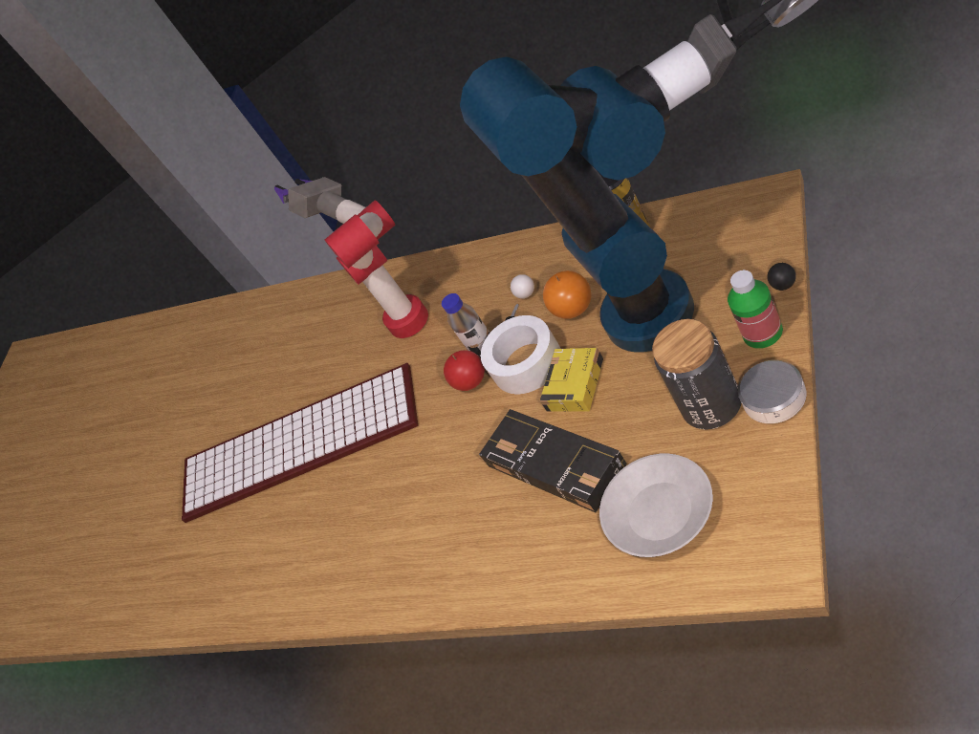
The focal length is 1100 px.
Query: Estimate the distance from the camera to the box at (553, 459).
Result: 1.53m
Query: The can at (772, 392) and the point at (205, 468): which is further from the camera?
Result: the point at (205, 468)
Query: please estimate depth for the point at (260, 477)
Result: 1.79m
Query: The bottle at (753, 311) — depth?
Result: 1.48m
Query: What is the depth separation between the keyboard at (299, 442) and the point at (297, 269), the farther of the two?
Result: 0.94m
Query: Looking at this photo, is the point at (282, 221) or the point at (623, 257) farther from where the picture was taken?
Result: the point at (282, 221)
